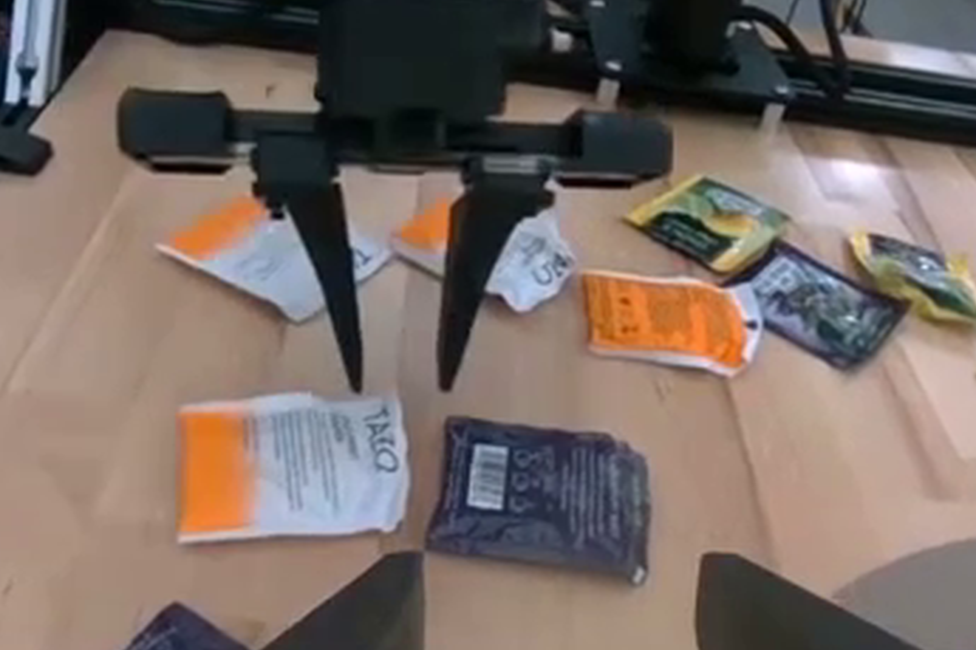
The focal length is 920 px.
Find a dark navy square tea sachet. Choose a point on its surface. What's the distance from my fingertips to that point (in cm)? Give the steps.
Where the fingertips would meet: pixel (573, 591), depth ≈ 10.9 cm
Dark navy square tea sachet: pixel (544, 487), depth ≈ 32.3 cm
Ahead = object depth - fingertip depth = 32.3 - 10.9 = 21.4 cm
Right of the fingertips ≈ 1.1 cm
Down from the fingertips ≈ 0.0 cm
Distance = sqrt(ahead^2 + right^2 + down^2) = sqrt(21.4^2 + 1.1^2 + 0.0^2) = 21.4 cm
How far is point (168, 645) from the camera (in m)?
0.260
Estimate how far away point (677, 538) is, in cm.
32.4
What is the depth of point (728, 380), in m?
0.392
